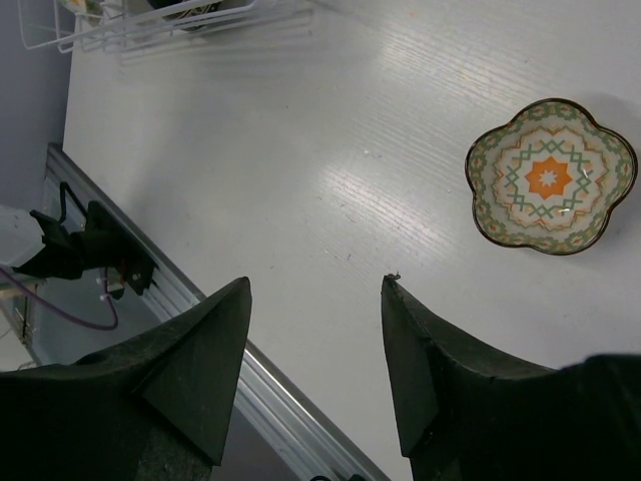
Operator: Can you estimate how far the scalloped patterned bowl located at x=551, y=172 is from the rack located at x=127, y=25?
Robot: 59.2 cm
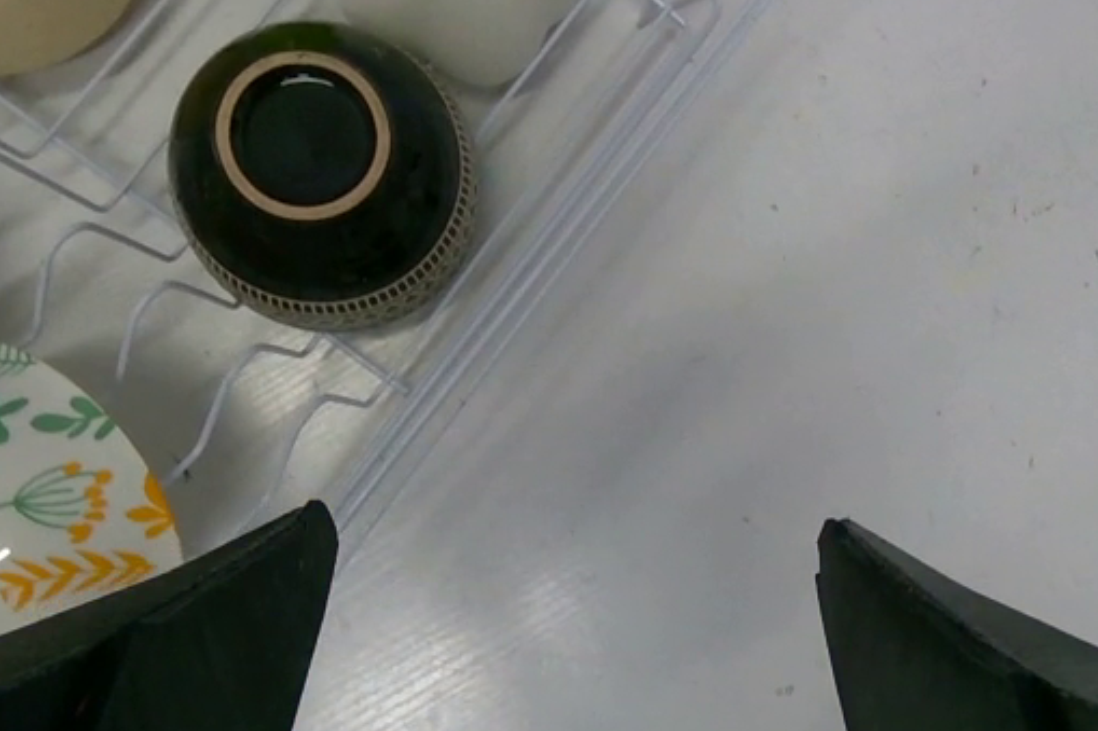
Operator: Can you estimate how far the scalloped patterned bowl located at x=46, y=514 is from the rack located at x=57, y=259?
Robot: 13.8 cm
